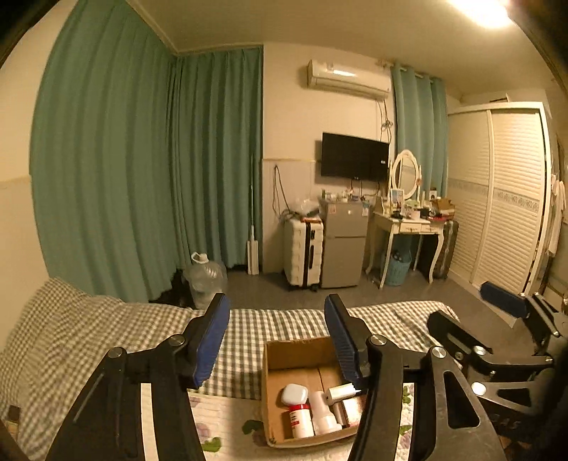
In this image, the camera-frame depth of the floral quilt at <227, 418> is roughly 11.6 in.
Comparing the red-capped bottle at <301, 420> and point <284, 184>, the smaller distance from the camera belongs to the red-capped bottle at <301, 420>.
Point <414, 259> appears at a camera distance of 87.6 in.
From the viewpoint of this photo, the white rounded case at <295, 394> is 13.2 in away.
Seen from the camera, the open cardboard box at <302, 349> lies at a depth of 14.9 in.
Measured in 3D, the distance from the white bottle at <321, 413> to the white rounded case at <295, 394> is 2.6 in.
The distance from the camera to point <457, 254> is 71.9 in.
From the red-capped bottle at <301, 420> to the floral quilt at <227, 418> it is 5.2 in.
